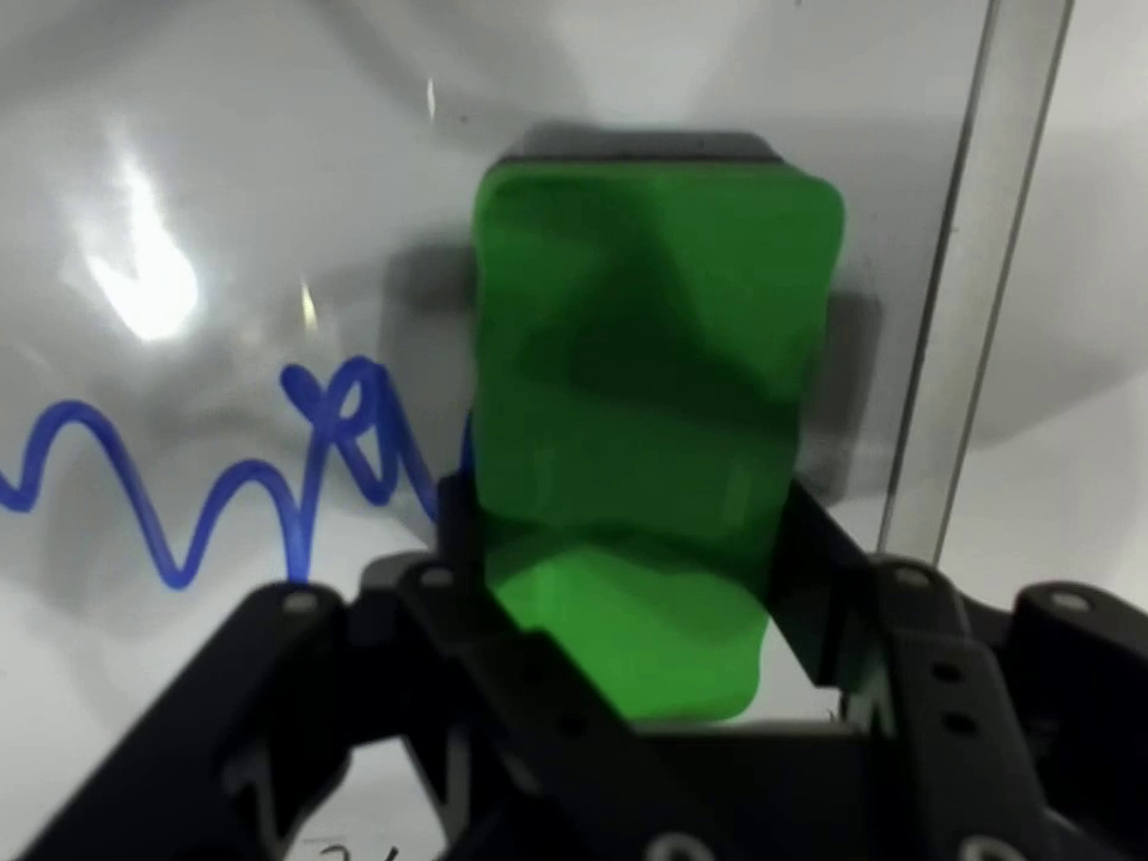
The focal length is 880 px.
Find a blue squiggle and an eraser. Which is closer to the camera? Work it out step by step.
Blue squiggle: pixel (135, 480), depth ≈ 17.3 cm
Eraser: pixel (652, 347), depth ≈ 13.8 cm
Compare the depths: 13.8 < 17.3
Answer: eraser
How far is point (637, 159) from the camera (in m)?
0.148
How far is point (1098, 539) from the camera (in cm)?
18.9
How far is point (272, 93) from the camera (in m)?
0.144
